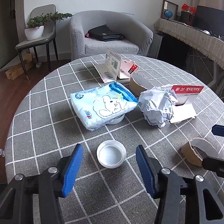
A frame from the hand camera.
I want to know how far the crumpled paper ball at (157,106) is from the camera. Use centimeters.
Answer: The camera is 14.8 centimeters from the crumpled paper ball at (157,106).
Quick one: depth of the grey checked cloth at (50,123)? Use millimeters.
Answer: Roughly 152 millimeters from the viewpoint.
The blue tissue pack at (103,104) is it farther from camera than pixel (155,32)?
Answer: No.
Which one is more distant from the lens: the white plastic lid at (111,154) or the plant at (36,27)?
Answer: That's the plant.
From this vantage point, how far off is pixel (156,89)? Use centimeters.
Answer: It's 16.7 centimeters away.
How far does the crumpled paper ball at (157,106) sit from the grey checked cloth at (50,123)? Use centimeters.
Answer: The distance is about 14.4 centimeters.
